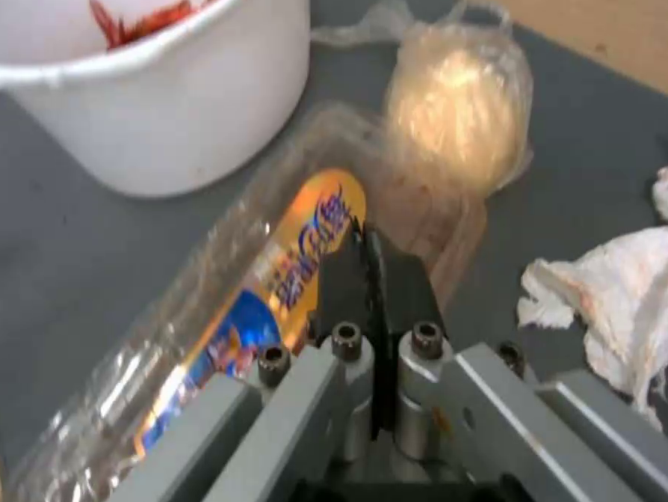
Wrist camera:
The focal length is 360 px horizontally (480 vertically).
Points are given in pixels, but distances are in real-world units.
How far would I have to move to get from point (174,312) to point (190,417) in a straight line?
15.1cm
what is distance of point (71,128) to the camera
19.7cm
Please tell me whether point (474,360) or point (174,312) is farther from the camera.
point (174,312)
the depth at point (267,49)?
21.1cm
